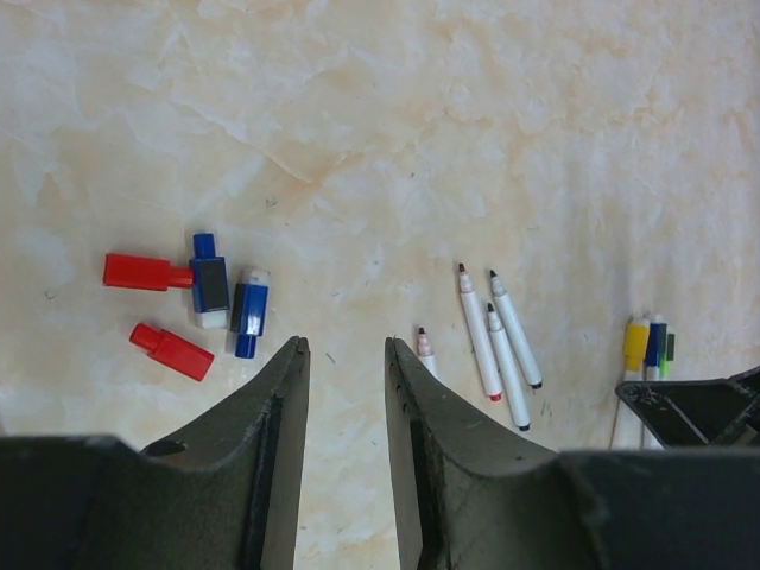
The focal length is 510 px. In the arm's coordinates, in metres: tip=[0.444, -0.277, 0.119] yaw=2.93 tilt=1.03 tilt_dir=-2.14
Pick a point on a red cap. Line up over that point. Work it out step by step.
Red cap: at (132, 272)
Spot straight below the gripper: (243, 339)
Gap right in the picture ~ -0.047 m
Gap up in the picture ~ 0.028 m
Picture right, in the arm's axes = (cos(yaw), sin(yaw)) = (cos(2.93), sin(2.93)) = (-0.978, 0.210)
Picture up, in the arm's axes = (-sin(yaw), cos(yaw)) = (-0.210, -0.978)
Move = gap right * picture right + gap up * picture up = -0.047 * (-0.978, 0.210) + 0.028 * (-0.210, -0.978) = (0.040, -0.037) m
Target = tip + move = (0.444, -0.277) + (0.040, -0.037) = (0.484, -0.314) m
Length of the move = sqrt(0.040**2 + (-0.037)**2) = 0.054 m
Lined up to begin with (within 0.02 m)? 0.054 >= 0.02, so no
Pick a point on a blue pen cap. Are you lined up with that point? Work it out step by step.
Blue pen cap: at (202, 238)
Spot straight below the gripper: (243, 339)
Gap right in the picture ~ -0.019 m
Gap up in the picture ~ 0.044 m
Picture right, in the arm's axes = (cos(yaw), sin(yaw)) = (cos(2.93), sin(2.93)) = (-0.978, 0.210)
Picture up, in the arm's axes = (-sin(yaw), cos(yaw)) = (-0.210, -0.978)
Move = gap right * picture right + gap up * picture up = -0.019 * (-0.978, 0.210) + 0.044 * (-0.210, -0.978) = (0.009, -0.047) m
Target = tip + move = (0.444, -0.277) + (0.009, -0.047) = (0.453, -0.324) m
Length of the move = sqrt(0.009**2 + (-0.047)**2) = 0.048 m
Lined up (within 0.02 m)? 0.048 >= 0.02, so no
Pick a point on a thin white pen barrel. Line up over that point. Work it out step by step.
Thin white pen barrel: at (502, 302)
Spot straight below the gripper: (243, 339)
Gap right in the picture ~ 0.168 m
Gap up in the picture ~ 0.021 m
Picture right, in the arm's axes = (cos(yaw), sin(yaw)) = (cos(2.93), sin(2.93)) = (-0.978, 0.210)
Picture up, in the arm's axes = (-sin(yaw), cos(yaw)) = (-0.210, -0.978)
Move = gap right * picture right + gap up * picture up = 0.168 * (-0.978, 0.210) + 0.021 * (-0.210, -0.978) = (-0.169, 0.015) m
Target = tip + move = (0.444, -0.277) + (-0.169, 0.015) = (0.275, -0.262) m
Length of the move = sqrt((-0.169)**2 + 0.015**2) = 0.170 m
Lined up to begin with (within 0.02 m)? 0.170 >= 0.02, so no
